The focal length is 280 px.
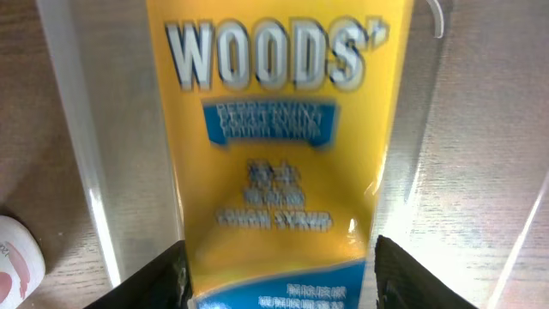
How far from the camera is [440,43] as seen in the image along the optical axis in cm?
13.7

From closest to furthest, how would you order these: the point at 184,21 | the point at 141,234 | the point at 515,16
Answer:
the point at 184,21 < the point at 515,16 < the point at 141,234

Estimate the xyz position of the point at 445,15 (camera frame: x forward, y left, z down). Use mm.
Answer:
(133, -84, -67)

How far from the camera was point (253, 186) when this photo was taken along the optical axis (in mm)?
78

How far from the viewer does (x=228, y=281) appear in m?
0.087

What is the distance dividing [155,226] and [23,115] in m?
0.101

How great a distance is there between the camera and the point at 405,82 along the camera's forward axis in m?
0.145

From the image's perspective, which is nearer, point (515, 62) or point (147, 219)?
point (515, 62)

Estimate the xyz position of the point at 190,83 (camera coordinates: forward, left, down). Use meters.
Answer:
(0.070, 0.020, -0.018)

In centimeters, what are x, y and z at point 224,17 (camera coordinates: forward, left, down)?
(6.5, 1.1, -3.2)

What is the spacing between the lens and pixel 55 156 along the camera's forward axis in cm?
17.1

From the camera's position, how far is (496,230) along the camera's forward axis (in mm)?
175

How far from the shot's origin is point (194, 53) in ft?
0.223

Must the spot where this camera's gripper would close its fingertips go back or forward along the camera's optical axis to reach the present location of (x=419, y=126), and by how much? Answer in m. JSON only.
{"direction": "forward", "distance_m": 0.058}

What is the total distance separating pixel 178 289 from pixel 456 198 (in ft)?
0.538

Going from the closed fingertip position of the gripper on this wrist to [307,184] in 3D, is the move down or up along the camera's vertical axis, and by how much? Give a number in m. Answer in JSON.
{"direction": "up", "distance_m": 0.026}

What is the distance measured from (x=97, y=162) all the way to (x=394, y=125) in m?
0.178

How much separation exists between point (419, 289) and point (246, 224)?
0.046 m

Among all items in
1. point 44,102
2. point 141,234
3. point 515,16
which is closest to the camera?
point 515,16

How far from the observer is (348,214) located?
0.079 meters

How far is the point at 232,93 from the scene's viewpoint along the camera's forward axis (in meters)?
0.070

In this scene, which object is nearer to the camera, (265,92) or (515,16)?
(265,92)

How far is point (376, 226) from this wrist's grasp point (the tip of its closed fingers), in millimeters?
108

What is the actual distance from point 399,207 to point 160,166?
5.87 inches

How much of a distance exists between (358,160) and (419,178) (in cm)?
11.1

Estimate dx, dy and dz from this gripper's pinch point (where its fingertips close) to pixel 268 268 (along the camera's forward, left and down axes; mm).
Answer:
(-10, 1, 0)

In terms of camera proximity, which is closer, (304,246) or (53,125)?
(304,246)
